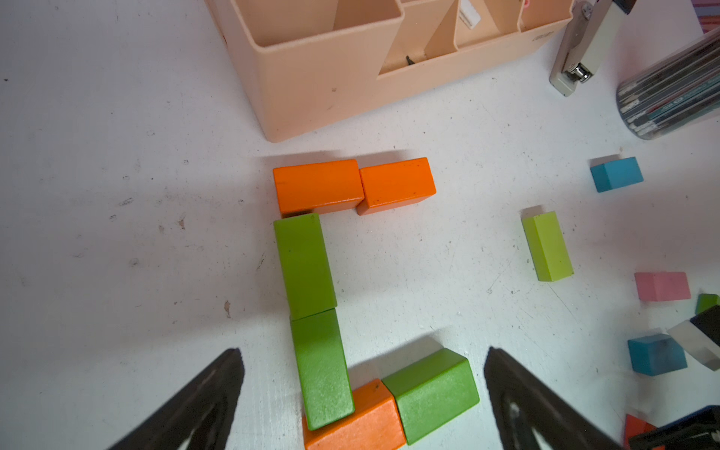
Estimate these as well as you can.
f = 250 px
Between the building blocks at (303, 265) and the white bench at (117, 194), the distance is 5.1 in.
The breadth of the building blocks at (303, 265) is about 1.1 in.
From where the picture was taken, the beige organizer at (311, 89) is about 5.9 in away.
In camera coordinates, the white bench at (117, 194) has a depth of 6.4 in.
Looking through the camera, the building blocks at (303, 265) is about 6.2 in away.
